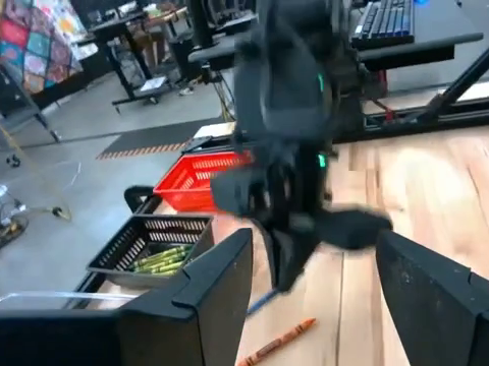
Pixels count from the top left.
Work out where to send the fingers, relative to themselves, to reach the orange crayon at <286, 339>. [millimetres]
10 mm to the left, 216 mm down, 175 mm forward
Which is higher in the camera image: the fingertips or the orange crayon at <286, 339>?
the fingertips
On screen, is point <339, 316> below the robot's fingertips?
yes
